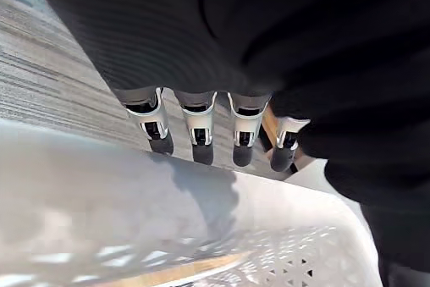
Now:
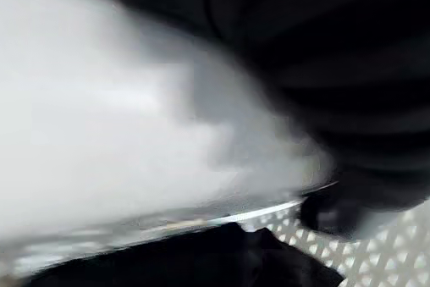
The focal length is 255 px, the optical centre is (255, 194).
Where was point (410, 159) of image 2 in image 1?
on the gripper
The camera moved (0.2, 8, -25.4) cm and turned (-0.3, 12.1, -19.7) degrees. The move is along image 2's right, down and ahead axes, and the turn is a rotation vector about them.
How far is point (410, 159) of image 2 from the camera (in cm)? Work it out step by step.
Same point in image 1: it moves with the camera, so can't triangulate
Estimated depth ≈ 6.1 cm
